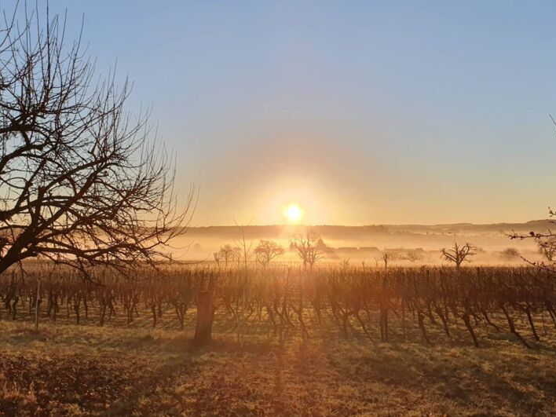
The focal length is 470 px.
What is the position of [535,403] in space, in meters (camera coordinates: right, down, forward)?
(4.70, 3.55, 8.31)

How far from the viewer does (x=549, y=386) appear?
30.3 ft

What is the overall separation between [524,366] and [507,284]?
21.0 meters

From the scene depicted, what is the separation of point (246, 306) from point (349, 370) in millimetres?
14524

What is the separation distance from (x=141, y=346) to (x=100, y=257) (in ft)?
21.2

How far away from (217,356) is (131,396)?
3988 millimetres

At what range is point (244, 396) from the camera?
8502mm

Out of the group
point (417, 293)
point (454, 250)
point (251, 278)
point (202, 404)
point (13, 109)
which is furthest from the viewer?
point (454, 250)

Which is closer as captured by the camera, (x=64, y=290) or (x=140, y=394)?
(x=140, y=394)

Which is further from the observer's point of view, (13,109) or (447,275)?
(447,275)

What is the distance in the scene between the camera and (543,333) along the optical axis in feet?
56.4

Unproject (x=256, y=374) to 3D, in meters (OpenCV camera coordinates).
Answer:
(-0.46, 3.62, 10.12)

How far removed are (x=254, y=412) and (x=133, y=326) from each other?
1347 cm

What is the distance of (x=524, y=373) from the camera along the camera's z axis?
1011 cm

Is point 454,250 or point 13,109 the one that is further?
point 454,250

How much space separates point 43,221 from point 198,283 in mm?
22958

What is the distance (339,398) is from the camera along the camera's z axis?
8551 millimetres

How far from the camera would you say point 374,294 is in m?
23.3

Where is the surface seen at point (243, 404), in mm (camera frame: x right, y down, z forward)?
(-588, 3393, 8095)

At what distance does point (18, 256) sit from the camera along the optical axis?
7.50 metres

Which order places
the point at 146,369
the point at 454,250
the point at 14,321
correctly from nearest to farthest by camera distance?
the point at 146,369
the point at 14,321
the point at 454,250

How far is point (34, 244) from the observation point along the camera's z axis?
746 cm

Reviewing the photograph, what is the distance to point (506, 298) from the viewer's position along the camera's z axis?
26.8 meters
